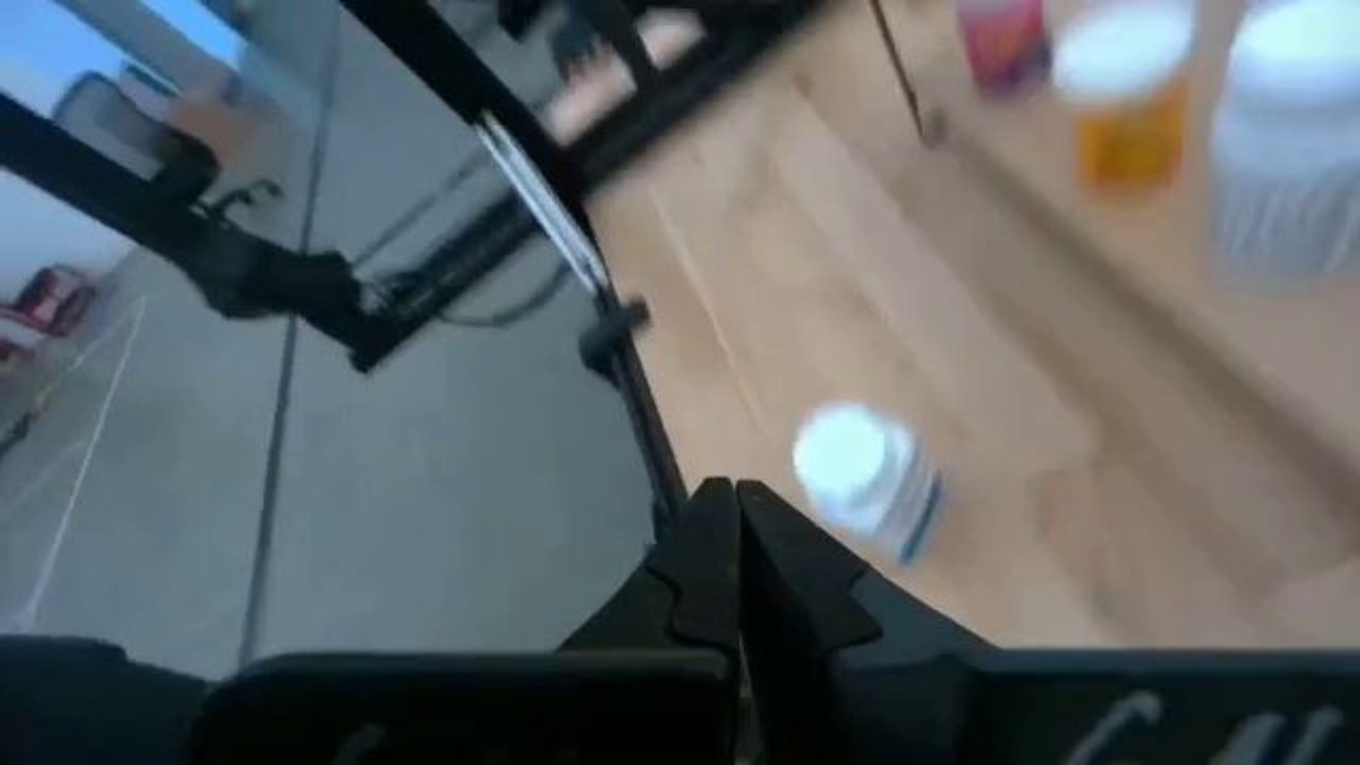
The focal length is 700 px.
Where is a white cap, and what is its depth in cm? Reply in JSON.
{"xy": [853, 449], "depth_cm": 27.8}
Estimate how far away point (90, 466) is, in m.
3.614
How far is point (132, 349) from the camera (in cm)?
414.0
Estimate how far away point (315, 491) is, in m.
2.295
